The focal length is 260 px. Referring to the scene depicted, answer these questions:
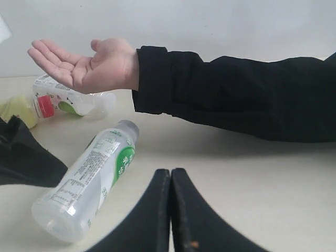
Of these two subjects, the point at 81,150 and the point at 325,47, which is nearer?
the point at 81,150

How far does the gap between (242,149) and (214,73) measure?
5.68 inches

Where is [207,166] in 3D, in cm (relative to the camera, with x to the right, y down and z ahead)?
(5.7, 7.2, 36.8)

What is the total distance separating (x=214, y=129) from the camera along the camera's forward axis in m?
0.437

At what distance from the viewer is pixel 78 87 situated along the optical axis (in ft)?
1.039

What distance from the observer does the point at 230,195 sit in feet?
1.066

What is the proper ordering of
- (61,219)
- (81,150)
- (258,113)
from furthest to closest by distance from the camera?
(81,150) → (258,113) → (61,219)

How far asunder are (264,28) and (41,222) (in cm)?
57.6

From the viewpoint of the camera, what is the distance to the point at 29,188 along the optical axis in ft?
1.164

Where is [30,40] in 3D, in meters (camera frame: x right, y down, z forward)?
(-0.320, -0.177, 0.611)

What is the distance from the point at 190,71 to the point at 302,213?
0.682 feet

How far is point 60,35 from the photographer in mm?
607

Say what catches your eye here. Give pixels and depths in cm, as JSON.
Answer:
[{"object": "sleeve", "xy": [236, 89], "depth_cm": 30.6}, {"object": "red-capped bottle", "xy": [68, 102], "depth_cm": 45.8}]

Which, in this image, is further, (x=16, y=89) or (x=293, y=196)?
(x=16, y=89)

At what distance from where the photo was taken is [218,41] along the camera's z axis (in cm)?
62.0

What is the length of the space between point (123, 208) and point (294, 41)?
1.799 feet

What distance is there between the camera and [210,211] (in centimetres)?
8.1

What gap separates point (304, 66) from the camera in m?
0.318
